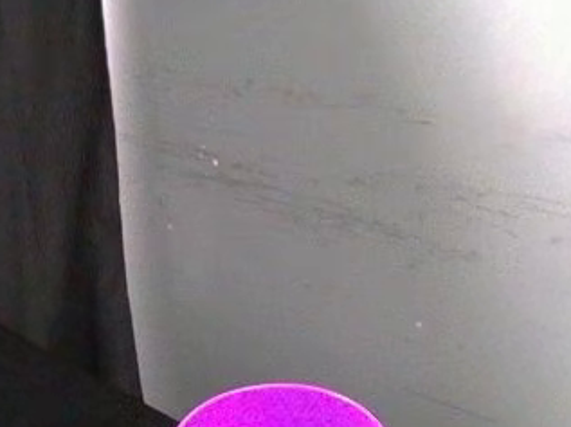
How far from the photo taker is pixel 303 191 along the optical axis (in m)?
0.888

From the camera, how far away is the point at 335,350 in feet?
2.980

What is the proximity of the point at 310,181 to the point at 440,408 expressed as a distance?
0.310 meters

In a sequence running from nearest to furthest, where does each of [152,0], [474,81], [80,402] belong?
[80,402] < [474,81] < [152,0]

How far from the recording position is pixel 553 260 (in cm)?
72.7

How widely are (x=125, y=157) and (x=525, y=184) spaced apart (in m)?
0.587

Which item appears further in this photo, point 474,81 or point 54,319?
point 54,319

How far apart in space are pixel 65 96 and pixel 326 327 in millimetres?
471

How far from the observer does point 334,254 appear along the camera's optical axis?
0.879m

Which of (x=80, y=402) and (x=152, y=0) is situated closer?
(x=80, y=402)

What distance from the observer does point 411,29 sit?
0.767 meters

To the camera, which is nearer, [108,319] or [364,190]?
[364,190]

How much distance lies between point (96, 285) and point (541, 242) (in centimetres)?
58.8

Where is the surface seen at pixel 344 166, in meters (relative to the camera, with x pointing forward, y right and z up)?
(0.846, 0.068, 0.054)

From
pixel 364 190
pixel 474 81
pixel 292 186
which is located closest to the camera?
pixel 474 81

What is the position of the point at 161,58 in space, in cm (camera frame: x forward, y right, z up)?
(98.1, -17.3, 21.3)

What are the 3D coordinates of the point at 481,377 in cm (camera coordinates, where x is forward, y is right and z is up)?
(79.8, 21.7, -18.3)

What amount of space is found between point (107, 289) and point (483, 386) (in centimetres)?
51.3

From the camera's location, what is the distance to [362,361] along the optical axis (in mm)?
887

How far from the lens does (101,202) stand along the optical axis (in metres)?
0.963

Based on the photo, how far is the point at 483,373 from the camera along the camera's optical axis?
0.796m

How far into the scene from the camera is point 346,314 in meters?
0.886

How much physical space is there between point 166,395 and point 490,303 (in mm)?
580
